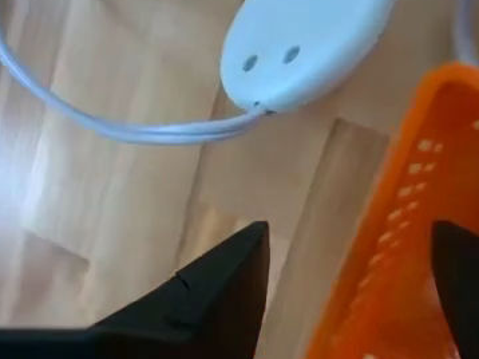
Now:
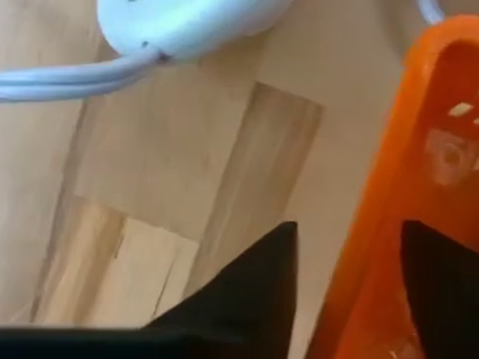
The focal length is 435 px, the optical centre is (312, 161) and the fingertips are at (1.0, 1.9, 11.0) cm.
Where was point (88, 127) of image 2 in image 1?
[208, 153]
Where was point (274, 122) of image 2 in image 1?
[350, 148]
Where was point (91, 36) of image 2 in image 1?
[211, 83]
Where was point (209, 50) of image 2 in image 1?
[301, 107]
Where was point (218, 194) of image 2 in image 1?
[306, 202]
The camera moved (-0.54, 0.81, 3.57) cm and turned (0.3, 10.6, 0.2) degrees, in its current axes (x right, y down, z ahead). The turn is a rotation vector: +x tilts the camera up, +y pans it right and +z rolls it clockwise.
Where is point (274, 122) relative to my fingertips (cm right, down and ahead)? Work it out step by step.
Match in image 1: (350, 148)
Lens distortion: small
Without the rotation = (350, 148) rotated by (-0.3, -10.6, -0.2) degrees = (269, 150)
Disparity in y = 150 - 122 = 28 px
Pixels from centre = 150 - 161 = -11 px
Depth = (focal length * move down - pixels from centre * move ahead) / disparity = (435 * 0.81 - (-11) * 3.57) / 28 = (352.35 - (-39.27)) / 28 = 391.62 / 28 = 14.0 cm
Right of the camera = (x - centre x) * depth / focal length = (274 - 312) * 14.0 / 435 = -1.2 cm
Down from the camera = (y - centre y) * depth / focal length = (122 - 161) * 14.0 / 435 = -1.3 cm
From the fingertips = (right, down, depth) - fingertips = (-1.2, -1.3, 14.0) - (1.0, 1.9, 11.0) = (-2.2, -3.2, 3.0) cm
Between the fingers? no
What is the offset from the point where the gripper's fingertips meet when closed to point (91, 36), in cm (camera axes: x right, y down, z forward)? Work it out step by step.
Match in image 1: (211, 83)
Lens distortion: small
Without the rotation = (211, 83) rotated by (-0.3, -10.6, -0.2) degrees = (121, 81)
Disparity in y = 81 - 36 = 45 px
Pixels from centre = 81 - 161 = -80 px
Depth = (focal length * move down - pixels from centre * move ahead) / disparity = (435 * 0.81 - (-80) * 3.57) / 45 = (352.35 - (-285.6)) / 45 = 637.95 / 45 = 14.2 cm
Right of the camera = (x - centre x) * depth / focal length = (91 - 312) * 14.2 / 435 = -7.2 cm
Down from the camera = (y - centre y) * depth / focal length = (36 - 161) * 14.2 / 435 = -4.1 cm
From the fingertips = (right, down, depth) - fingertips = (-7.2, -4.1, 14.2) - (1.0, 1.9, 11.0) = (-8.2, -6.0, 3.2) cm
Between the fingers? no
